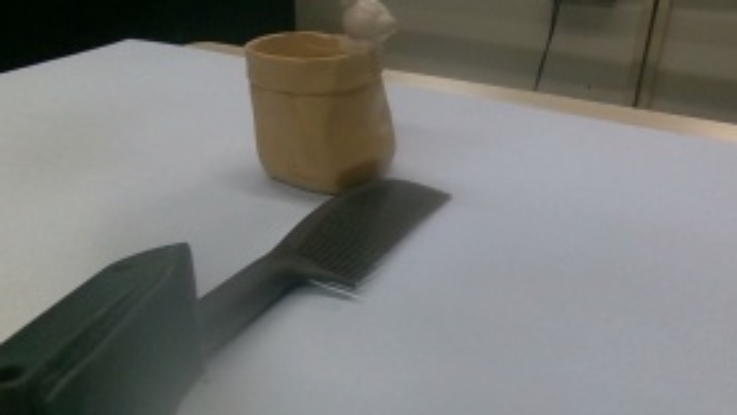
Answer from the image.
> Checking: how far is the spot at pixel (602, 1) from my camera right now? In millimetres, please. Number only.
1368
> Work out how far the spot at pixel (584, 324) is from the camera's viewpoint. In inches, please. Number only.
8.8
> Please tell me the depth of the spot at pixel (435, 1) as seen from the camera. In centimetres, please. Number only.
159.3
